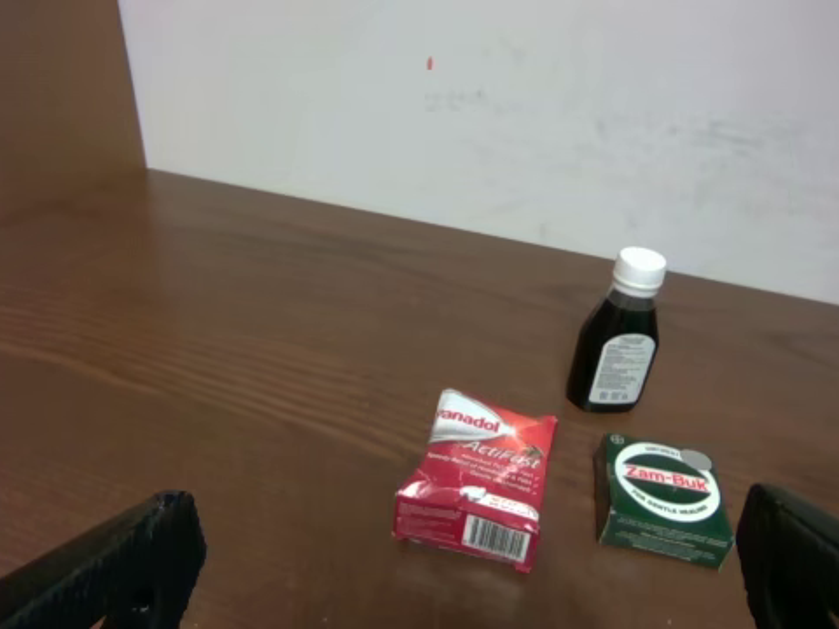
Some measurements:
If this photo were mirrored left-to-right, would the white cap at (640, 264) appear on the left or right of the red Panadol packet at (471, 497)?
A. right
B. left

B. left

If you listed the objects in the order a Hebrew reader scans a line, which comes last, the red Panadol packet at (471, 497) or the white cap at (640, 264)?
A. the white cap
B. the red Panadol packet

B. the red Panadol packet

